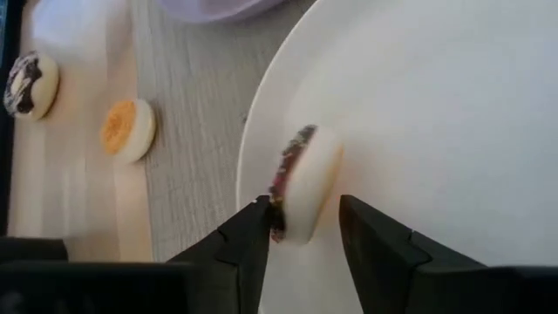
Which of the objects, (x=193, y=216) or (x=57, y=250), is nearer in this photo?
(x=193, y=216)

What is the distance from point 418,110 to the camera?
0.123 meters

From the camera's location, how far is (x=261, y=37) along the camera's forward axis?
7.34 inches

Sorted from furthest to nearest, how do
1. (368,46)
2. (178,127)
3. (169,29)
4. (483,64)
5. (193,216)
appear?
(169,29) → (178,127) → (193,216) → (368,46) → (483,64)

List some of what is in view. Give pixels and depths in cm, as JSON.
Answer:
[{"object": "white plate", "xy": [453, 113], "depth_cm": 11.6}, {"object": "mini tan donut", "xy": [300, 182], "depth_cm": 10.0}]

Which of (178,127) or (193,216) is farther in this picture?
(178,127)

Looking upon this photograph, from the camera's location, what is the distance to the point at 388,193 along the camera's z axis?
0.396ft

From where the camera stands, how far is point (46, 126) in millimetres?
351

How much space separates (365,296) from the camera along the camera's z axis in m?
0.082

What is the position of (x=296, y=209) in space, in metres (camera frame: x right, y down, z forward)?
(0.005, 0.017, 0.099)

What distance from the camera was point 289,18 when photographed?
0.580 ft

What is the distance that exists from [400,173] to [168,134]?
0.171m

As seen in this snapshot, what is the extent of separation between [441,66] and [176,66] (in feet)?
0.634

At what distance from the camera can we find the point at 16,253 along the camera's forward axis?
0.799 feet

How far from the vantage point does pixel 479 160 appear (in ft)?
0.353

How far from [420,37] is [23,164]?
18.70 inches

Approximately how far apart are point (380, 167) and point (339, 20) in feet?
0.245

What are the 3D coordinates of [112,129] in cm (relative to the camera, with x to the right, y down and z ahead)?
(-13.6, -2.4, 22.5)
